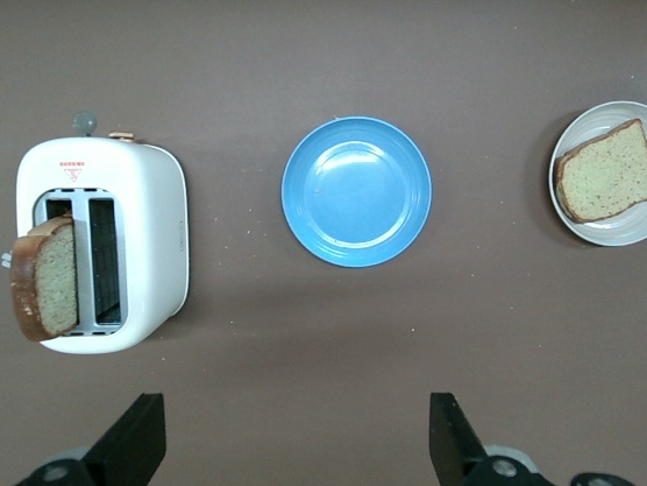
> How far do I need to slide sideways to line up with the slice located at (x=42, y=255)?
left: 0.241 m
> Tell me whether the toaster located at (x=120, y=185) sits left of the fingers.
yes
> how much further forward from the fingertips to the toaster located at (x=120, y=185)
approx. 0.288 m
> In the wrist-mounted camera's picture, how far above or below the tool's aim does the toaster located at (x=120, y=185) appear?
up: 0.083 m
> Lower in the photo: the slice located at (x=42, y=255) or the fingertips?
the fingertips
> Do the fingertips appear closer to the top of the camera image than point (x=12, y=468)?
yes
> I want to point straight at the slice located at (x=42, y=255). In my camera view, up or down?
up
